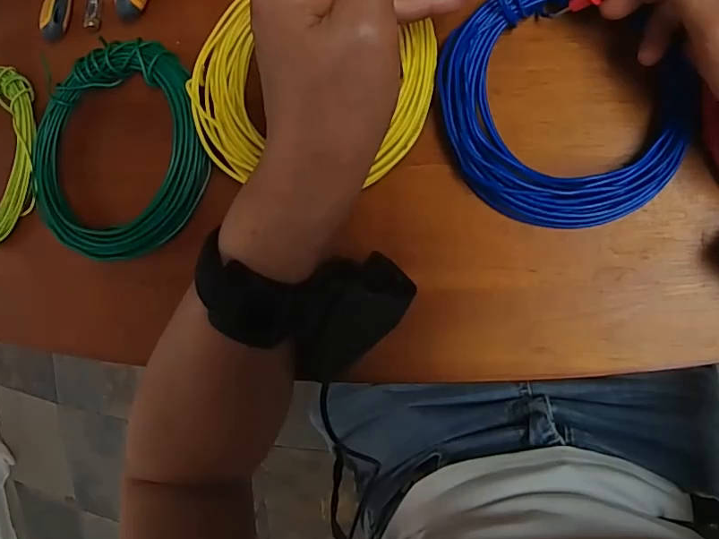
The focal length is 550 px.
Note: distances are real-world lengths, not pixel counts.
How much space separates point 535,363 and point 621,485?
0.164 m

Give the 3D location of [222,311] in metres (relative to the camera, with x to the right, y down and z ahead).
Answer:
(-0.059, 0.019, 0.232)

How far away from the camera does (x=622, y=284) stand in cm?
26.1

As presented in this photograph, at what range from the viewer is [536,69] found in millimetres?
271

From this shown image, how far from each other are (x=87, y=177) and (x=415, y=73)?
0.239 metres

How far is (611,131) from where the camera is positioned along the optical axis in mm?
259

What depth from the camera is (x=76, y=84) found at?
321 millimetres

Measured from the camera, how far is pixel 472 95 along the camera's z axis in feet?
0.871

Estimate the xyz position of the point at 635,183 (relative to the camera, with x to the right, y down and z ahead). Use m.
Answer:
(0.136, -0.041, 0.246)

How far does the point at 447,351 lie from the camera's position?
28.6 centimetres

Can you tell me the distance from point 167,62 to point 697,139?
31.1 cm

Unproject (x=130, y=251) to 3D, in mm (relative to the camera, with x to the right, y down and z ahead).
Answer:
(-143, -6, 322)

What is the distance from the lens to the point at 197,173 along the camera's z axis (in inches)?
12.31

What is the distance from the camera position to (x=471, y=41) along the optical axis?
0.852 feet

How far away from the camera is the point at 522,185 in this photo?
0.829ft
